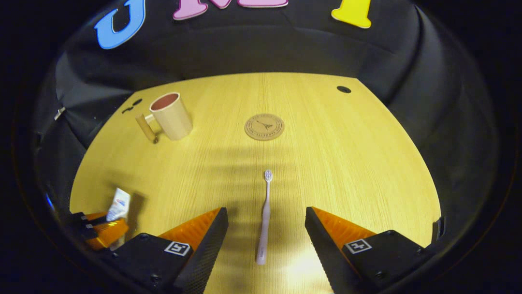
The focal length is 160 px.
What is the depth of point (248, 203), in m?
0.240
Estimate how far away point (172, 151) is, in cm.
32.3
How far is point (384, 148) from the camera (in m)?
0.294
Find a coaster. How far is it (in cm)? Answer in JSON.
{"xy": [264, 126], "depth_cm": 36.3}
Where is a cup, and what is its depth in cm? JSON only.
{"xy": [171, 115], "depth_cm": 29.3}
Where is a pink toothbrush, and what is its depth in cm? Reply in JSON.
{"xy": [265, 216], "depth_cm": 21.7}
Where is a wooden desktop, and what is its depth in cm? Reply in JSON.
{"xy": [345, 158], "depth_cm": 28.8}
